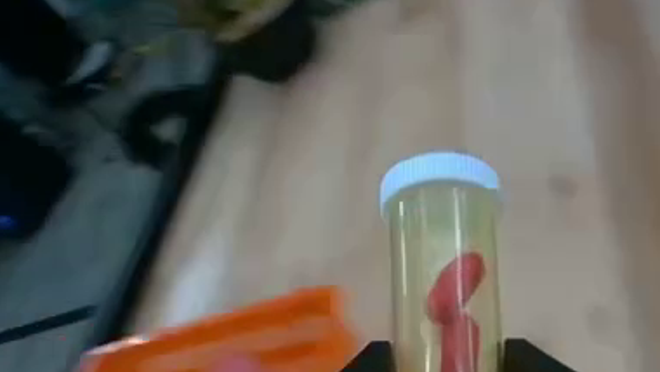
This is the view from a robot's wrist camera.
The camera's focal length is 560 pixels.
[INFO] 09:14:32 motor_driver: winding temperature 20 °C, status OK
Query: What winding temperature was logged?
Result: 20 °C
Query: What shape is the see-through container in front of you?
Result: It is a cylinder.
Query: To line the hand up with the yellowish pill bottle at (447, 343), how far left or right, and how far up or down? Answer in a sentence.
Result: Pointing the fingers straight at the yellowish pill bottle at (447, 343) calls for a shift of 3 millimetres left and 10 millimetres up.
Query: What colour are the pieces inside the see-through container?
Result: The pieces inside it are red.
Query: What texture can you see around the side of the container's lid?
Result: The side of the lid has fine vertical ridges.
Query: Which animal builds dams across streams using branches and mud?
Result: Beavers build dams across streams with branches and mud.
